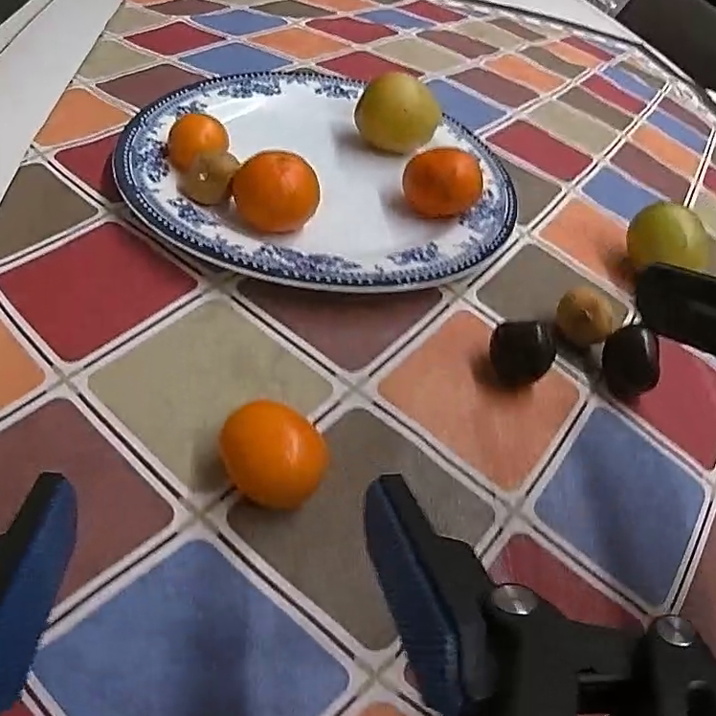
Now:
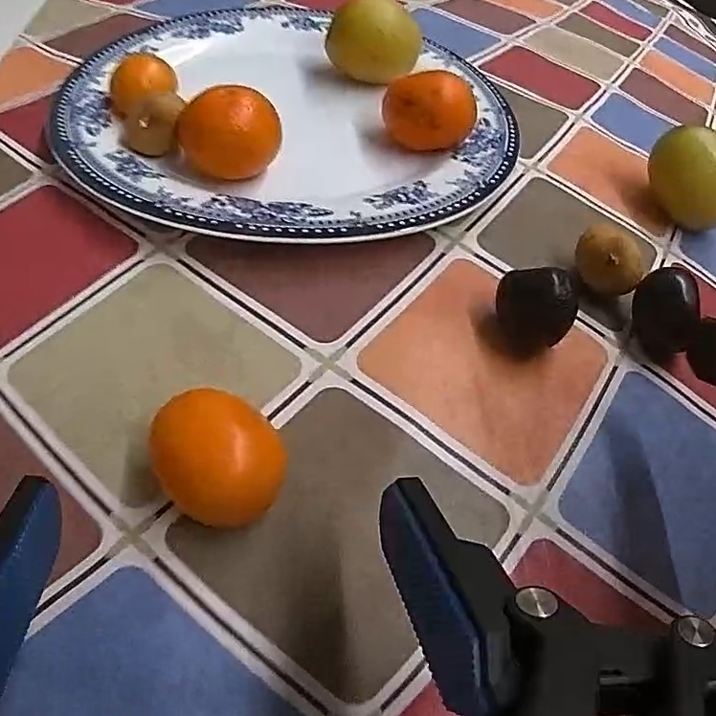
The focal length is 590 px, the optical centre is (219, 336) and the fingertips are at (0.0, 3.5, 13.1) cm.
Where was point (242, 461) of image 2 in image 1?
[297, 456]
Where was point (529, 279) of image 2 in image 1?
[518, 330]
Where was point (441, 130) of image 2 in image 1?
[453, 201]
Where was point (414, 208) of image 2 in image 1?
[427, 266]
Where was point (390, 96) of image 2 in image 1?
[411, 168]
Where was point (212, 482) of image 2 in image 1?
[273, 472]
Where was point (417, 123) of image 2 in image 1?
[433, 195]
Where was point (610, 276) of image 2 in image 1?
[585, 329]
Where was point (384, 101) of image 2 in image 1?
[405, 172]
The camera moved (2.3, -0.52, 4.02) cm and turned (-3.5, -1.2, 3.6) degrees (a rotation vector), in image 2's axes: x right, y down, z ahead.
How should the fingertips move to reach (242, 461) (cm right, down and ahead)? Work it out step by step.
In image 1: (297, 456)
Lens distortion: small
Without the rotation = (297, 456) rotated by (3.5, 1.2, -3.6) degrees = (315, 414)
Disparity in x = 315 - 242 = 73 px
Pixels from centre = 315 - 219 = 96 px
Depth = (focal length * move right - pixels from centre * move ahead) / disparity = (590 * 2.3 - 96 * 4.02) / 73 = (1357 - 385.92) / 73 = 971.08 / 73 = 13.3 cm
Right of the camera = (x - centre x) * depth / focal length = (242 - 219) * 13.3 / 590 = 0.5 cm
Down from the camera = (y - centre y) * depth / focal length = (461 - 336) * 13.3 / 590 = 2.8 cm
Offset = (right, down, depth) - fingertips = (0.5, 2.8, 13.3) - (0.0, 3.5, 13.1) = (0.5, -0.7, 0.2) cm
Would the fingertips close on that exact spot? yes
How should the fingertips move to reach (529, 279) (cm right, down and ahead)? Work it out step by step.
In image 1: (518, 330)
Lens distortion: too large to triangulate
Depth by eye ≈ 16.5 cm
Right of the camera ≈ 9.6 cm
Down from the camera ≈ -1.8 cm
Offset = (right, down, depth) - fingertips = (9.6, -1.8, 16.5) - (0.0, 3.5, 13.1) = (9.6, -5.3, 3.4) cm
Would the fingertips close on that exact spot? no
